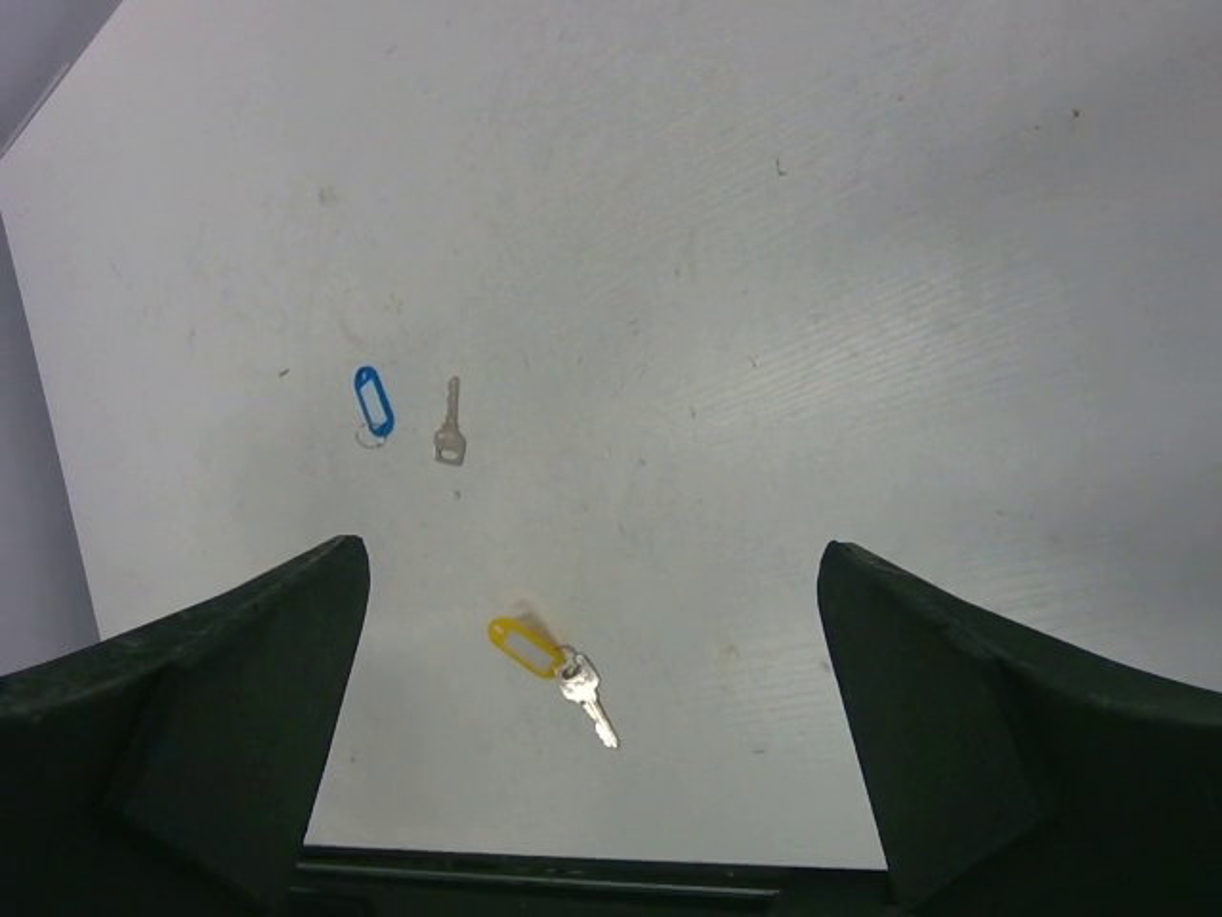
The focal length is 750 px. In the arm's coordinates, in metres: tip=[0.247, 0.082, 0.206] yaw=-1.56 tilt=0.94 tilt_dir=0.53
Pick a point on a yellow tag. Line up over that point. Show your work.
Yellow tag: pixel (524, 644)
Where the gripper would land: (868, 463)
Offset right in the image: about -0.190 m
Offset up in the image: about -0.116 m
Image right, in the arm's axes = (cos(yaw), sin(yaw)) = (cos(-1.56), sin(-1.56)) = (0.011, -1.000)
Image up, in the arm's axes = (-sin(yaw), cos(yaw)) = (1.000, 0.011)
Move = offset right * image right + offset up * image up = -0.190 * (0.011, -1.000) + (-0.116) * (1.000, 0.011) = (-0.118, 0.189) m
New position = tip + move = (0.247, 0.082) + (-0.118, 0.189) = (0.129, 0.271) m
Distance to move = sqrt((-0.118)^2 + 0.189^2) = 0.223 m
Already lined up (within 0.02 m)? 0.223 >= 0.02, so no
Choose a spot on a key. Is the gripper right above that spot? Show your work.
Key: pixel (579, 679)
Where the gripper would land: (868, 463)
Offset right in the image: about -0.151 m
Offset up in the image: about -0.128 m
Image right, in the arm's axes = (cos(yaw), sin(yaw)) = (cos(-1.56), sin(-1.56)) = (0.011, -1.000)
Image up, in the arm's axes = (-sin(yaw), cos(yaw)) = (1.000, 0.011)
Move = offset right * image right + offset up * image up = -0.151 * (0.011, -1.000) + (-0.128) * (1.000, 0.011) = (-0.130, 0.150) m
New position = tip + move = (0.247, 0.082) + (-0.130, 0.150) = (0.117, 0.232) m
Distance to move = sqrt((-0.130)^2 + 0.150^2) = 0.198 m
Lined up (within 0.02 m)? 0.198 >= 0.02, so no
